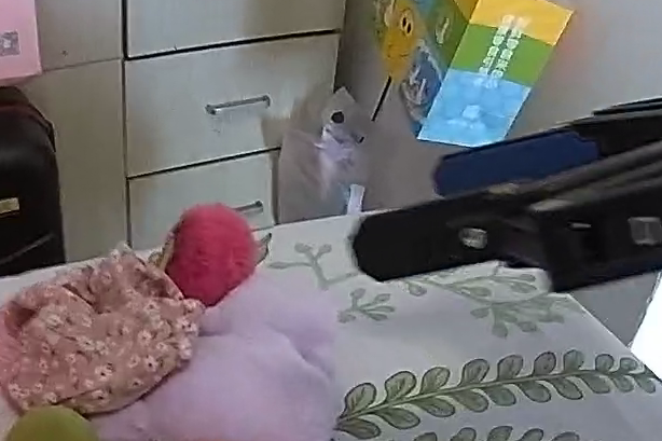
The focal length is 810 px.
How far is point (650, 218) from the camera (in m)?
0.150
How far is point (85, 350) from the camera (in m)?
0.307
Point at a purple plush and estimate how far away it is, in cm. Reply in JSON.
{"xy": [246, 372], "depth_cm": 31.5}
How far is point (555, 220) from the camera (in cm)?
16.1
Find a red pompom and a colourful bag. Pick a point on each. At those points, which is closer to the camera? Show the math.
Red pompom: at (208, 252), depth: about 35.8 cm
Colourful bag: at (472, 38), depth: about 72.8 cm
Depths: 35.8 < 72.8
Closer to the camera: red pompom
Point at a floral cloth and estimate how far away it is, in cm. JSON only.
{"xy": [95, 341], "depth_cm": 31.2}
